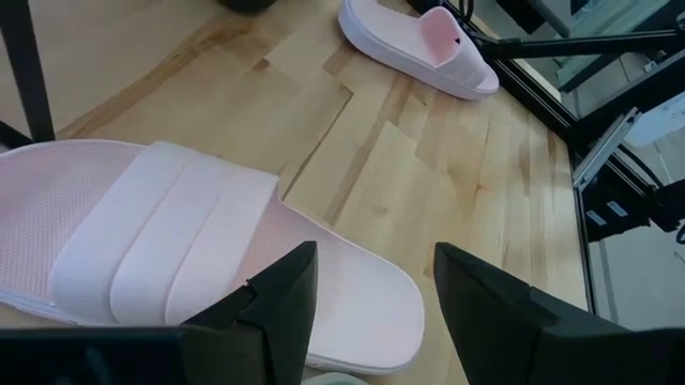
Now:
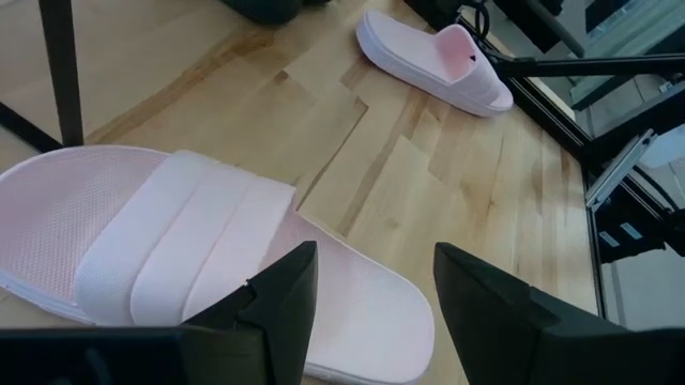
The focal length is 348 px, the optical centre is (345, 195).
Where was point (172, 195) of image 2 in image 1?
[150, 188]
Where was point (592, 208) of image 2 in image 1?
[579, 187]
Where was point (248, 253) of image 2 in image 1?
[231, 245]
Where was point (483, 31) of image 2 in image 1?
[467, 13]
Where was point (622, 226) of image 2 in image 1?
[608, 204]
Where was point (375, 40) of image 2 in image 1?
[357, 24]
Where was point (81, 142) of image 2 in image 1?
[53, 137]
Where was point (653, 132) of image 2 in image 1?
[637, 110]
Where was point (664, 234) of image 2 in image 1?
[648, 211]
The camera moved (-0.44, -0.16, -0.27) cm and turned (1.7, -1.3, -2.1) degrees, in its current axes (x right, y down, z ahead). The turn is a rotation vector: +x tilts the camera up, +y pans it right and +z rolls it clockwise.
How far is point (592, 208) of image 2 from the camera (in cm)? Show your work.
Same point in image 1: (579, 187)
Lens distortion: small
Corrected for the turn = (579, 187) rotated by (-1.7, 1.3, 2.1) degrees = (591, 206)
Disparity in y = 206 - 208 = -2 px, too small to triangulate
Estimated depth: about 53.3 cm
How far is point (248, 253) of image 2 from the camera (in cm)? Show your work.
Same point in image 1: (231, 245)
Lens distortion: small
Corrected for the turn = (231, 245) rotated by (-1.7, 1.3, 2.1) degrees = (237, 251)
Disparity in x = 237 - 248 = -11 px
Pixels from centre = 237 - 345 = -108 px
Depth = (focal length * move right - pixels from centre * move ahead) / disparity = (348 * (-0.44) - (-108) * (-0.27)) / (-11) = (-153.12 - 29.16) / (-11) = -182.28 / (-11) = 16.6 cm
